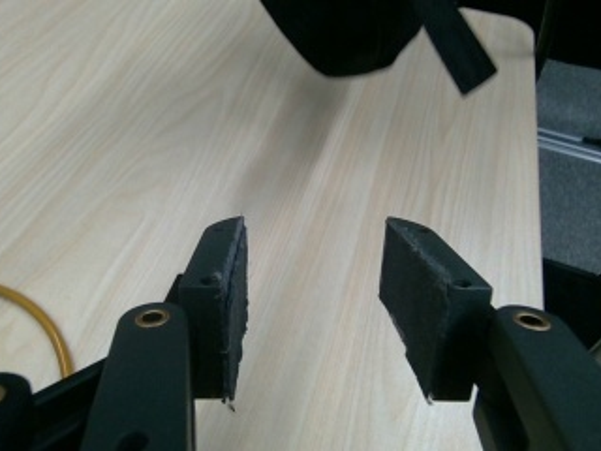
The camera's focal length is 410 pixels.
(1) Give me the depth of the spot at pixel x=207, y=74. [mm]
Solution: 326mm.
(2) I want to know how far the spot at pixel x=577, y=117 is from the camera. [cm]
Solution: 151.6cm.
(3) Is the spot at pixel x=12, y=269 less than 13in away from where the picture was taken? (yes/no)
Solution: Yes.
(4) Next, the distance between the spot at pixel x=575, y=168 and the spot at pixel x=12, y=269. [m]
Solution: 1.515m.
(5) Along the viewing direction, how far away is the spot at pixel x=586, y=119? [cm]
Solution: 151.6cm.
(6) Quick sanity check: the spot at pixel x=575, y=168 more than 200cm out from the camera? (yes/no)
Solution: No.
